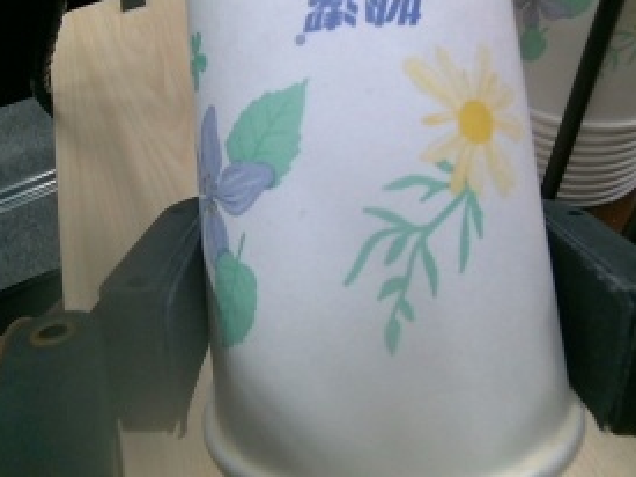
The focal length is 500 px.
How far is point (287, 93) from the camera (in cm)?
5.8
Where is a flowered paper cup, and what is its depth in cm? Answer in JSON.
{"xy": [385, 336], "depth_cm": 5.4}
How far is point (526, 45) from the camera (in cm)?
17.8
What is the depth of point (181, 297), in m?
0.066
